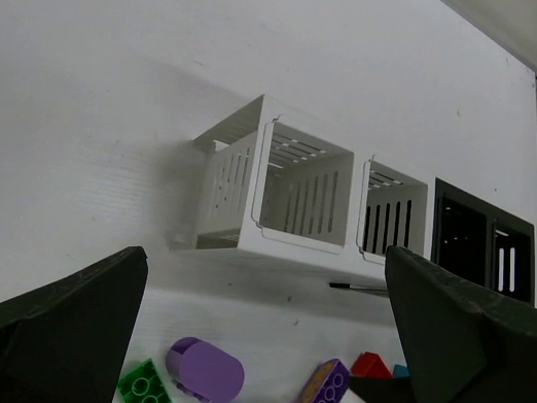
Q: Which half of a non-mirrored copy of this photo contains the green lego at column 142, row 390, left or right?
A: left
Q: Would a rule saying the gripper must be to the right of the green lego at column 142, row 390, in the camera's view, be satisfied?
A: yes
